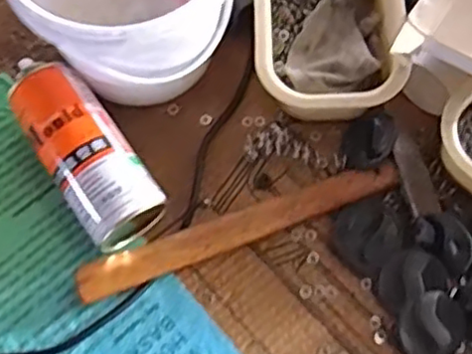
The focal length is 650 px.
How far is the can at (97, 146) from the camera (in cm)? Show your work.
Endpoints: (19, 63), (140, 238)
Physical span ≈ 18.4 cm
Span in the image = √((140 − 19)² + (238 − 63)²) = 213 px
Depth = focal length × physical span / span in the image = 650 × 18.4 / 213 = 56.2 cm
